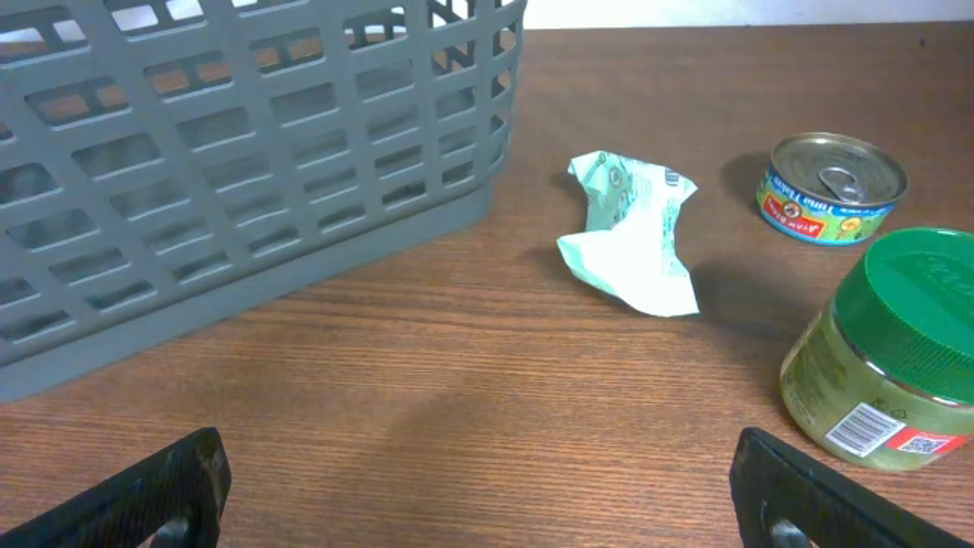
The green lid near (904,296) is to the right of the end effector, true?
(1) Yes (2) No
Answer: 1
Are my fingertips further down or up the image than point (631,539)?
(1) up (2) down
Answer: 1
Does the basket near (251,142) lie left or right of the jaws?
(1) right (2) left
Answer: 2
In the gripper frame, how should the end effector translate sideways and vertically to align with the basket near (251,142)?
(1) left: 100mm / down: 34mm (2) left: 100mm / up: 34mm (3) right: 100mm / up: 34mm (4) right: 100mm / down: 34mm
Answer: 2
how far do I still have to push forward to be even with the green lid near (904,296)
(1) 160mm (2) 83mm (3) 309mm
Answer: 2
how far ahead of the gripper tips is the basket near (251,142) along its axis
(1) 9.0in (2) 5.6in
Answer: 2
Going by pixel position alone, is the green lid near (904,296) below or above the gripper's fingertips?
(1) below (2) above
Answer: 2
